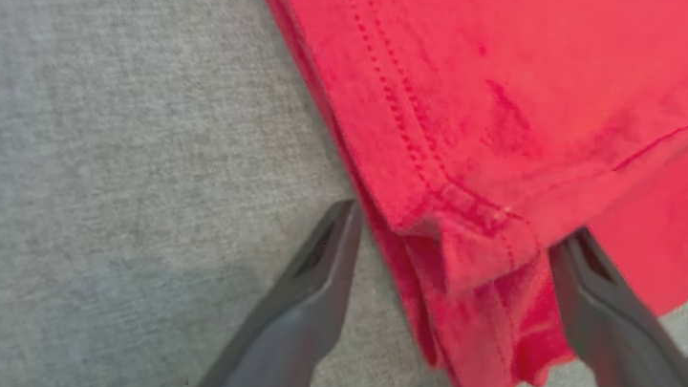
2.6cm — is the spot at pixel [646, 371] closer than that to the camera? nope
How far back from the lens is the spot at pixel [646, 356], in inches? 2.5in
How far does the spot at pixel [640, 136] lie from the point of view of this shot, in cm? 11.2cm
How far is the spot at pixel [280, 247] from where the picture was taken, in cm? 11.0cm
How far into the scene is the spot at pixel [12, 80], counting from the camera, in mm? 98mm
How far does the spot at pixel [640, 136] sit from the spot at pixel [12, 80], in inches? 5.5in
